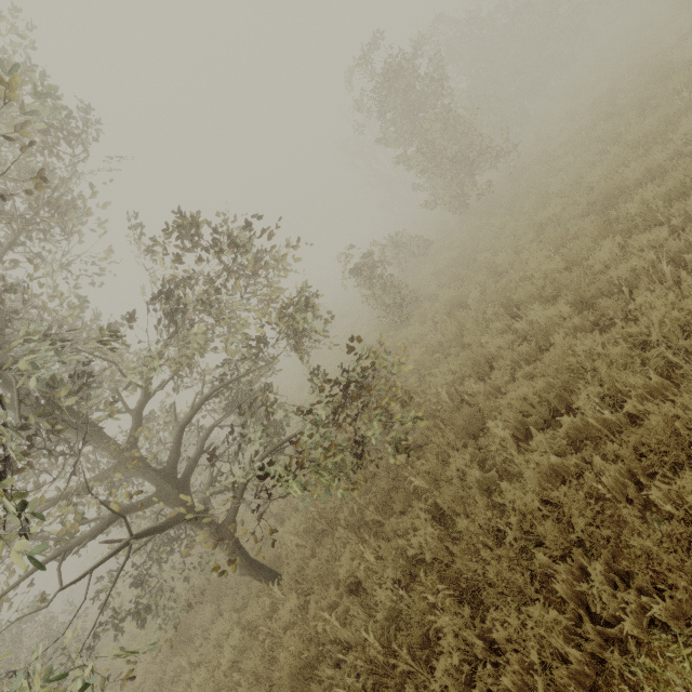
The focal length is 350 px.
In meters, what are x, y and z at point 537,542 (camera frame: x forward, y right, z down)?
(3.73, 2.07, 2.12)

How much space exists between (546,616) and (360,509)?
3.95 m

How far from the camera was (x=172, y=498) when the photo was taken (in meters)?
5.79

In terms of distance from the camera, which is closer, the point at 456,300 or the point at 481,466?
the point at 481,466

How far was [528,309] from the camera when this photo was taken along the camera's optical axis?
6.41 metres

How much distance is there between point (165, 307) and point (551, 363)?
19.0 ft

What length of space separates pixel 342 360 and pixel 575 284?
361 inches

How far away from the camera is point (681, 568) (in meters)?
2.54

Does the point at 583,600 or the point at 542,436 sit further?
the point at 542,436

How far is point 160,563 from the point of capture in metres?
7.84

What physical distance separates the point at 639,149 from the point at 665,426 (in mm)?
7585

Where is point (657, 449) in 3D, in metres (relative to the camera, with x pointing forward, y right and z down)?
(3.24, 2.92, 0.97)

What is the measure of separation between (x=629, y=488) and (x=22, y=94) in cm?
991

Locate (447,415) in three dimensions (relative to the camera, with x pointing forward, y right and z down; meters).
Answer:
(6.18, 1.80, 1.24)

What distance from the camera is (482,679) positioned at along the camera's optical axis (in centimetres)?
314

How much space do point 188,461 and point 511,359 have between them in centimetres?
617

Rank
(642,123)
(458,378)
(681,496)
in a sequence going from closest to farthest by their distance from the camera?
(681,496) < (458,378) < (642,123)

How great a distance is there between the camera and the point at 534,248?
8.07m

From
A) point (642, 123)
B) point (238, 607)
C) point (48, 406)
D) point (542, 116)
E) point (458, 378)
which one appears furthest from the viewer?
point (542, 116)

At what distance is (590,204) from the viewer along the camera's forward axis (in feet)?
25.3

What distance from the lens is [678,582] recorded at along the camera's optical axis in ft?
8.18

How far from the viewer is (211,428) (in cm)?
704

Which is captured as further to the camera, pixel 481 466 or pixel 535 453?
pixel 481 466
